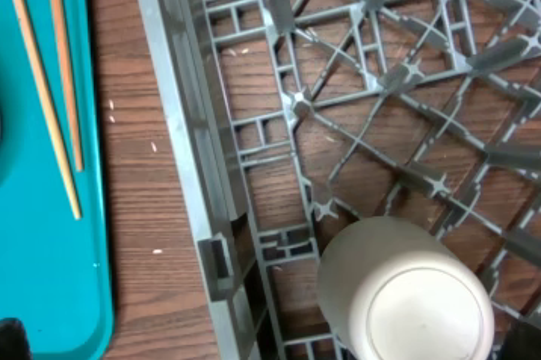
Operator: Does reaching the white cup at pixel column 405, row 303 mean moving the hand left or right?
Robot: right
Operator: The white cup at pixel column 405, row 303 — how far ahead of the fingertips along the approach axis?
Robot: about 74 mm
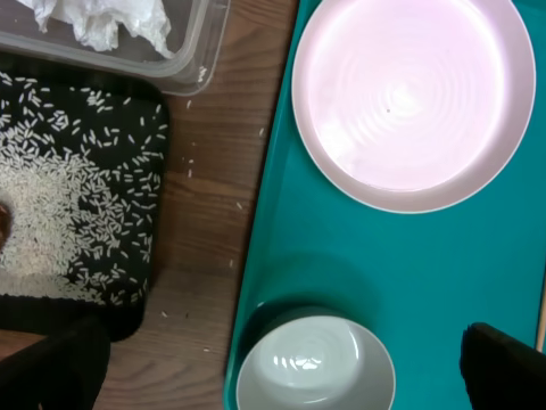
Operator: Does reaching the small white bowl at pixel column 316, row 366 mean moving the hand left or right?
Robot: right
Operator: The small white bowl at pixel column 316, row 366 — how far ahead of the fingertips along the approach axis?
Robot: about 157 mm
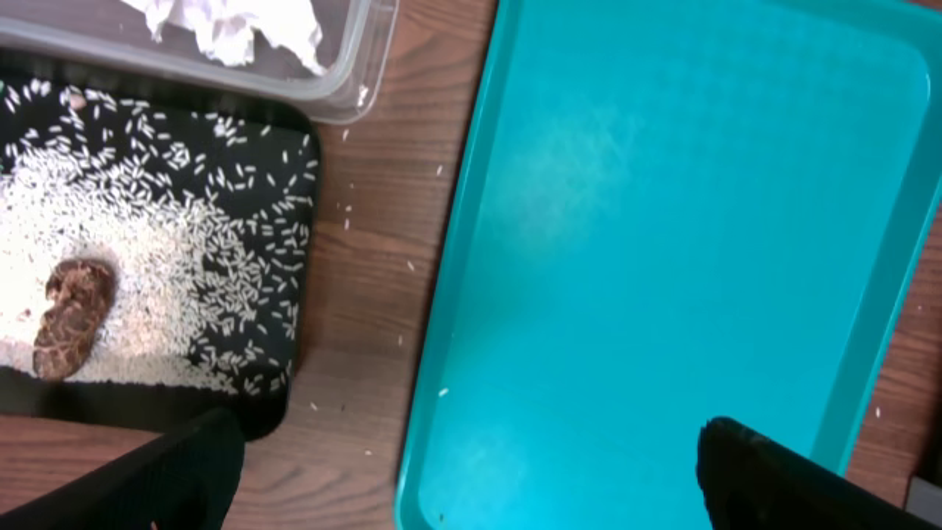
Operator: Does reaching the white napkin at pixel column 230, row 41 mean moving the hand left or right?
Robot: left
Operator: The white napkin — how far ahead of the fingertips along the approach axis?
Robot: about 199 mm
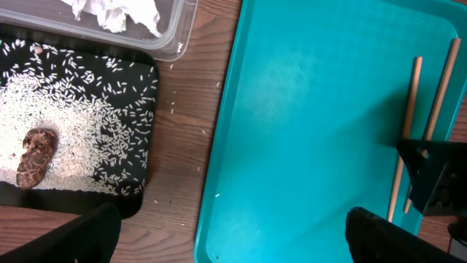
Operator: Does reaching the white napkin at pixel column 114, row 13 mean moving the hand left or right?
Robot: left
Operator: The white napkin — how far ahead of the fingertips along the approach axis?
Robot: about 200 mm
